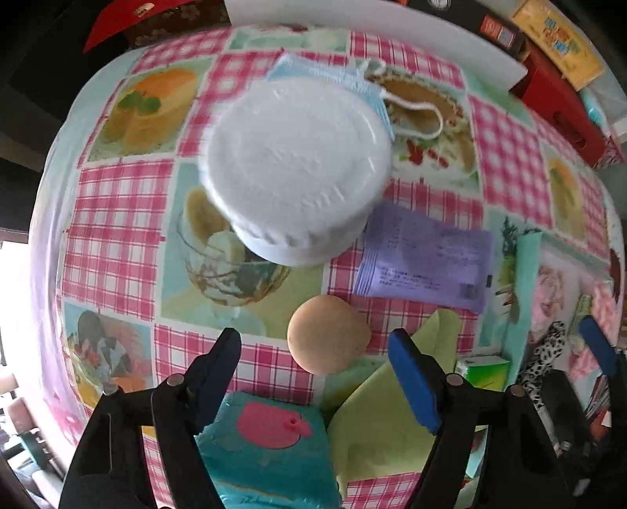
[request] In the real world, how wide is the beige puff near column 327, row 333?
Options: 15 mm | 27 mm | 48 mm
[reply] 48 mm
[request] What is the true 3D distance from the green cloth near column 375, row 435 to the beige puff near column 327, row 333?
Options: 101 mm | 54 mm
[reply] 101 mm
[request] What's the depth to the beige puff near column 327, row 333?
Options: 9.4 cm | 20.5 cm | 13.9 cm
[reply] 13.9 cm
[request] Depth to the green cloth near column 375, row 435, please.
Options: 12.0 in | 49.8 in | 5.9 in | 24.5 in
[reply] 5.9 in
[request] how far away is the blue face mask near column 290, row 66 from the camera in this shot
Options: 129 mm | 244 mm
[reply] 129 mm
